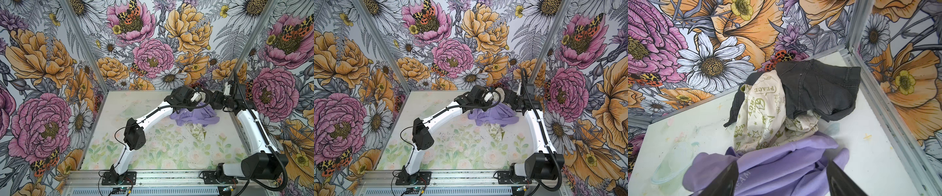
Should you shift left or right to be lined up with the black garment at (818, 88)?
Answer: Right
How far forward of the tool tip is the black garment at (818, 88), along the tool axis in m?
Answer: 0.206 m
